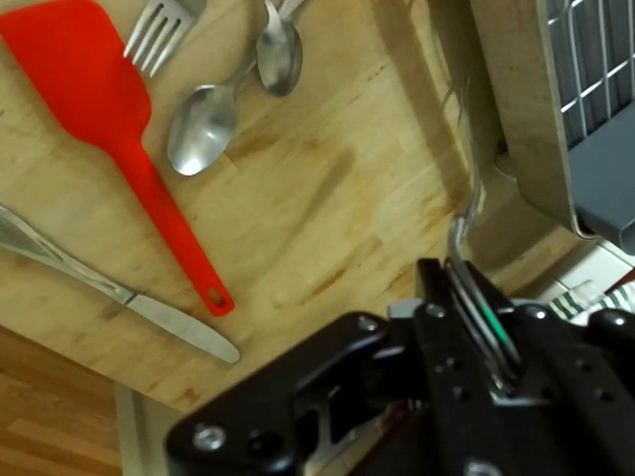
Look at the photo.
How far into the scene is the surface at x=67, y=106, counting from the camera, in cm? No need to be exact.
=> About 31 centimeters from the camera.
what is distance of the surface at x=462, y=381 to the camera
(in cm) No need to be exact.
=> It's about 9 centimeters away.
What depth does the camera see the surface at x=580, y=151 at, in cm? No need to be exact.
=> 43 centimeters.
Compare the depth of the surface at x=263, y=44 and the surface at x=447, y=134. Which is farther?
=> The surface at x=447, y=134 is further away.
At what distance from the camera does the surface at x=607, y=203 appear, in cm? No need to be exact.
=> Close to 37 centimeters.
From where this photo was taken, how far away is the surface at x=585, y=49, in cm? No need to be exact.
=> Estimated at 39 centimeters.
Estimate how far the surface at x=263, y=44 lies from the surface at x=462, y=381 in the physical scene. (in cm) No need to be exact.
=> About 29 centimeters.
